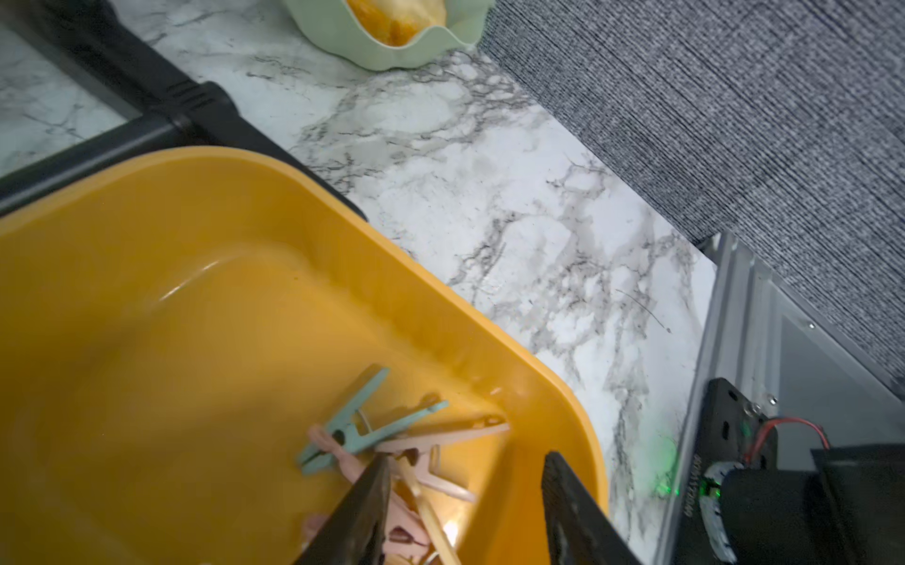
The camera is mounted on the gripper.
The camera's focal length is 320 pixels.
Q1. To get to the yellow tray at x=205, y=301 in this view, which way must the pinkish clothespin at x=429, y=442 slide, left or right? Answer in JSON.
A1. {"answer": "left"}

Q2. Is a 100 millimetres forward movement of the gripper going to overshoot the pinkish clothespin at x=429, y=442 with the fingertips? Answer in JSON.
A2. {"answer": true}

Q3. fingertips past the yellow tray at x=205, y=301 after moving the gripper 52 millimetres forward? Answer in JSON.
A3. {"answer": false}

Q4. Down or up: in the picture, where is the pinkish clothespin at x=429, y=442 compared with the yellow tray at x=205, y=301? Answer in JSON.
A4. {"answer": "down"}

